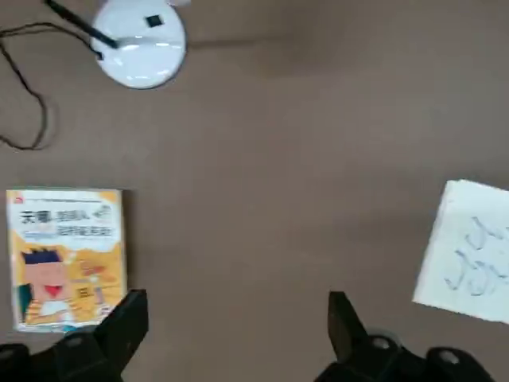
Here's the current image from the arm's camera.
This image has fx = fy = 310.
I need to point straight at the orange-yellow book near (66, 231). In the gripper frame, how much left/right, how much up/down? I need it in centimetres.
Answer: left 29.6, down 4.7
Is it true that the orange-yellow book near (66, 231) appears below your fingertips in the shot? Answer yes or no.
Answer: no
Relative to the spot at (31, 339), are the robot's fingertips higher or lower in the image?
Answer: higher
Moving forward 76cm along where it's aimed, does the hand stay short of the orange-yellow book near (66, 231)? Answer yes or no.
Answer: no
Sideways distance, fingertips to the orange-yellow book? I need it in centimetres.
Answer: left 29.6
